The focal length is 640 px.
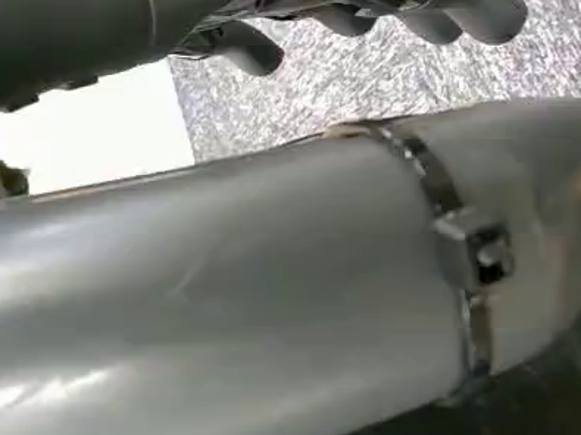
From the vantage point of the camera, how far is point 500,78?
0.64 meters

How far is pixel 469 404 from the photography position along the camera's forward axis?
0.230ft

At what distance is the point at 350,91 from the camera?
2.720 ft

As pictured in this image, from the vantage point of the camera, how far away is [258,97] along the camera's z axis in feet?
3.27
